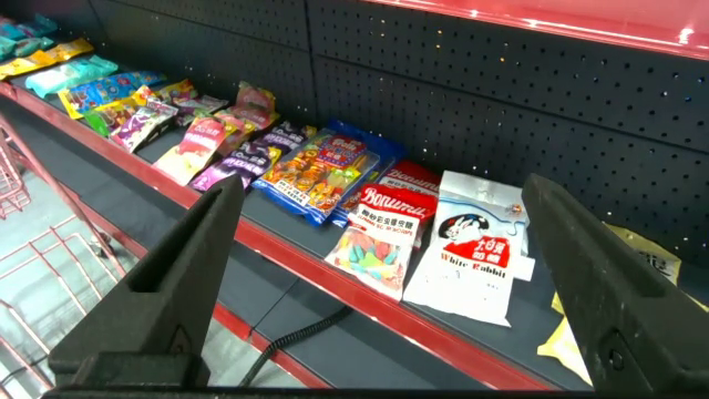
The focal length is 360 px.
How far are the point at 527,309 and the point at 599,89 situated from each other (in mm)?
308

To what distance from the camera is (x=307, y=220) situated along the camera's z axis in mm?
609

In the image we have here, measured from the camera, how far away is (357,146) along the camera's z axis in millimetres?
700

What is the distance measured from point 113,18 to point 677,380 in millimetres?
1316

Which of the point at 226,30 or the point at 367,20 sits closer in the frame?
the point at 367,20

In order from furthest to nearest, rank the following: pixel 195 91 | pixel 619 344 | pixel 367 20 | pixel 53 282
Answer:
pixel 53 282 → pixel 195 91 → pixel 367 20 → pixel 619 344

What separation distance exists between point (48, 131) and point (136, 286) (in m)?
1.964

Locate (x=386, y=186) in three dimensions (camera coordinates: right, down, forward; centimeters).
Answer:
(5.2, -2.5, 61.6)

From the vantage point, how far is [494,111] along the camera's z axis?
0.577 m

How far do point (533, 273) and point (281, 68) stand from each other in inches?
24.23

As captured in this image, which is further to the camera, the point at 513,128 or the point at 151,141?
the point at 151,141

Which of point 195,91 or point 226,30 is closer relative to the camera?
point 226,30

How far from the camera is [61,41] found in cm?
120.9

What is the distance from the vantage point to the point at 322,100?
764mm

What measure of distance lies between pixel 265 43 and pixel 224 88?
231 mm

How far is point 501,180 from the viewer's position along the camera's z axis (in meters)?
0.653

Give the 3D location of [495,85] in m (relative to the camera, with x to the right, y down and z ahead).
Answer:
(0.212, -0.175, 0.551)

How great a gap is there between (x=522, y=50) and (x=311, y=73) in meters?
0.397

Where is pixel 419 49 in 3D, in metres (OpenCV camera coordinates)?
(0.102, -0.243, 0.581)

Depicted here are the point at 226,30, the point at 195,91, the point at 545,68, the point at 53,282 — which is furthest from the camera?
the point at 53,282

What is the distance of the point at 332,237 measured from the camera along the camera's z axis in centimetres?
58.8

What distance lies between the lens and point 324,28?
2.139 ft

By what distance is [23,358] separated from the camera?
1002 mm
